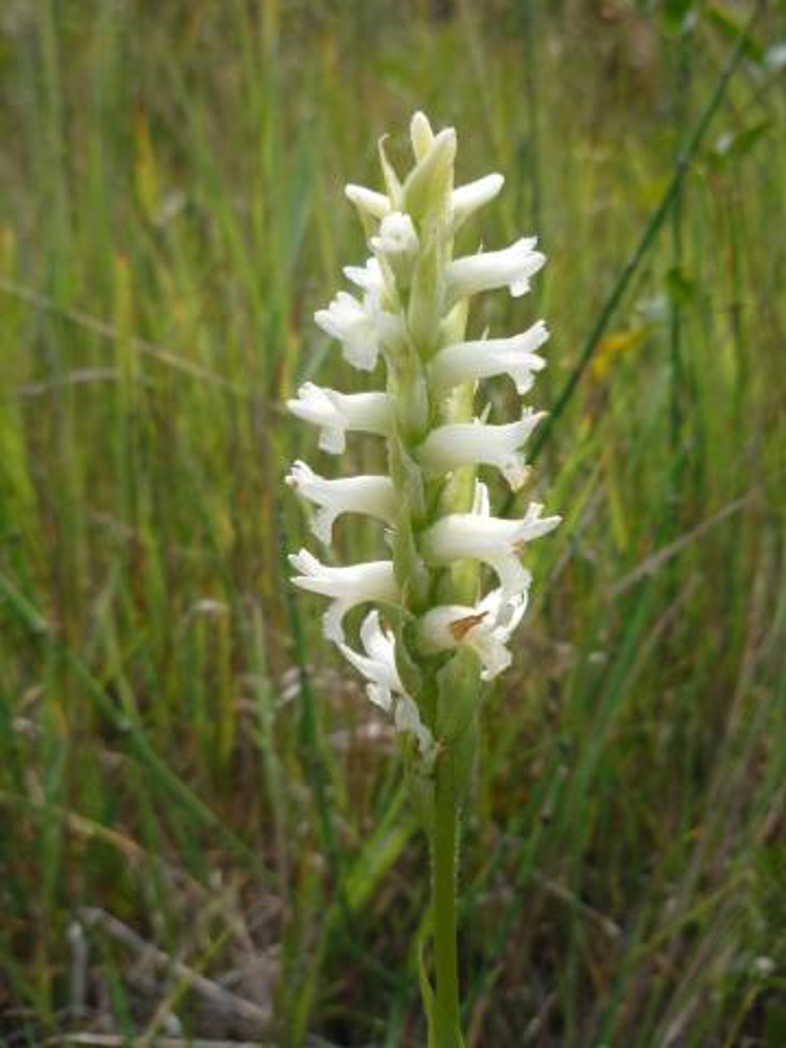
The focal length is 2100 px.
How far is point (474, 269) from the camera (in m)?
0.219
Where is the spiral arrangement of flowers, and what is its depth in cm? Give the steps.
Pixel: (424, 437)
Opposite edges: (420, 756), (429, 123)
Span in pixels = √((429 − 420)² + (756 − 123)²) = 633 px
Real span ≈ 6.5 cm
Distance from the camera = focal length × real span / span in pixels = 2100 × 6.5 / 633 = 21.6 cm
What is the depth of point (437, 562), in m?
0.214
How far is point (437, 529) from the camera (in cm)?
21.3
